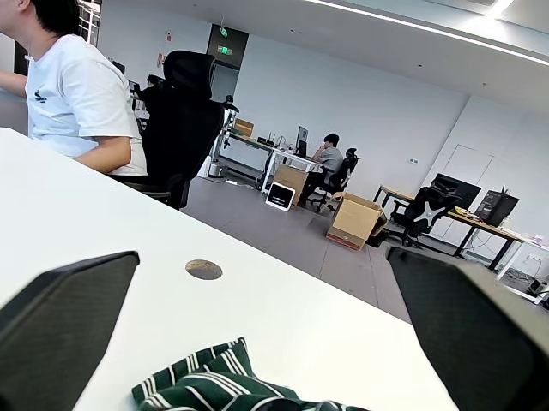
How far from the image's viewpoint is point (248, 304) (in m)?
0.324

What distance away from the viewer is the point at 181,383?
19.3 centimetres

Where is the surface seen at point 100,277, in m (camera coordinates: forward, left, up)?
(0.072, 0.048, -0.015)

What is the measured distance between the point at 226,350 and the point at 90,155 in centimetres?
86.6

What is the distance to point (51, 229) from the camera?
344 mm

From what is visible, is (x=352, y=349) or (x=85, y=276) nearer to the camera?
(x=85, y=276)

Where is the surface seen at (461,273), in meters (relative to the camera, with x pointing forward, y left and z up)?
(0.064, -0.046, -0.012)

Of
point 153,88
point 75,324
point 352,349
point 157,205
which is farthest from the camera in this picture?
point 153,88

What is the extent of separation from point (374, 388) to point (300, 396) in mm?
88

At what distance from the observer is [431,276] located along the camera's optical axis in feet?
0.240

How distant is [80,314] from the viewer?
63 mm

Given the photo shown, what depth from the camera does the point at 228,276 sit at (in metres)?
0.364

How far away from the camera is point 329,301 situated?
37.9 cm

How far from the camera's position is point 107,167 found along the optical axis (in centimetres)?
85.4

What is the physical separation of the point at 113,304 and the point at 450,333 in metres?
0.093

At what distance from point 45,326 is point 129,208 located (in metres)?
0.462

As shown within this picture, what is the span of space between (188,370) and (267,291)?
16.4cm

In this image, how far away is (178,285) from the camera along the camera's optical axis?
1.042 ft

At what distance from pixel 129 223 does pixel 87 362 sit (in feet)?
1.313

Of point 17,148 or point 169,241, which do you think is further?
point 17,148

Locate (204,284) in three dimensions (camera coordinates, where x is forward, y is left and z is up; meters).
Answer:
(0.334, 0.087, -0.079)

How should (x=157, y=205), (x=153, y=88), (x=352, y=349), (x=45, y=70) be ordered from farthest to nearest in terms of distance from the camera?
(x=153, y=88) > (x=45, y=70) > (x=157, y=205) > (x=352, y=349)
